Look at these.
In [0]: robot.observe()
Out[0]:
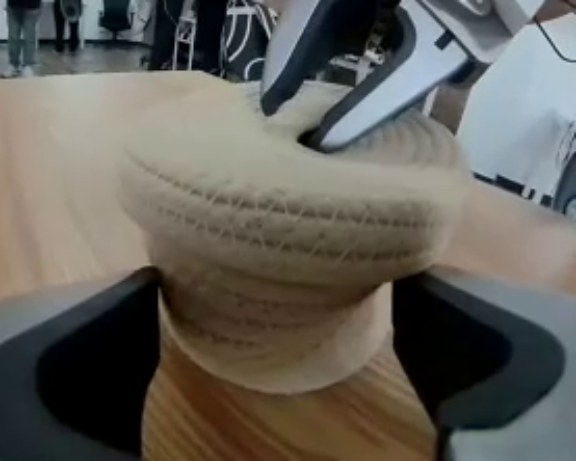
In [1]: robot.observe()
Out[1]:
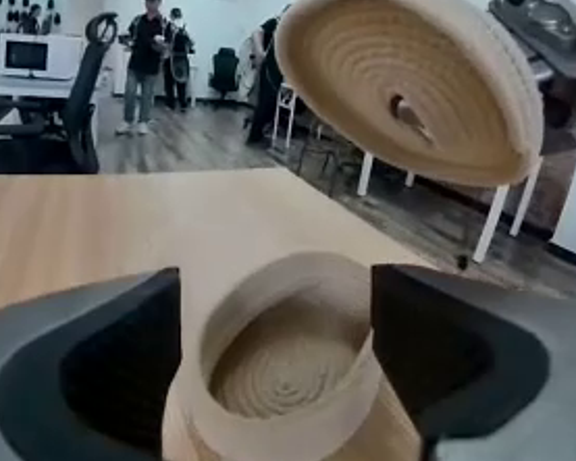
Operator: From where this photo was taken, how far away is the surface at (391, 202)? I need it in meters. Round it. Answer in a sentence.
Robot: Its depth is about 2.7 m.
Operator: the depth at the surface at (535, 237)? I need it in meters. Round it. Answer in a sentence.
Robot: I'd say 2.3 m.
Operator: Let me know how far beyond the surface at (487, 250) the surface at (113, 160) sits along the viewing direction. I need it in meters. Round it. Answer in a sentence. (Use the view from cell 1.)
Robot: The surface at (113, 160) is 0.3 m farther back.
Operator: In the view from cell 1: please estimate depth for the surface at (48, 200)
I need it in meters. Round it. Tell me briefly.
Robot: Roughly 0.5 m from the viewpoint.
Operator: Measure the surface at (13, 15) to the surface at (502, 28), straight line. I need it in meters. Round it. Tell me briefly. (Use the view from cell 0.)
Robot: Straight line: 3.8 m.
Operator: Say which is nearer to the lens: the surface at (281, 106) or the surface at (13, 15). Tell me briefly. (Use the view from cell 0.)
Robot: The surface at (281, 106), I think.
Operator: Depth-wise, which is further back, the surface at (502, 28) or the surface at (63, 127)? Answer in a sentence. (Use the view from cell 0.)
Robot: The surface at (63, 127) is more distant.
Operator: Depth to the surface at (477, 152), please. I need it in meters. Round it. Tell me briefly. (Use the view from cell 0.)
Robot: Roughly 2.3 m.
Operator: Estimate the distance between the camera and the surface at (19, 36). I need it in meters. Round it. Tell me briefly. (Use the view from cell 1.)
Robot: 1.2 m from the camera.
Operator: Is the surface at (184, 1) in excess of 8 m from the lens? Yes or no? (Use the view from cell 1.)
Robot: no
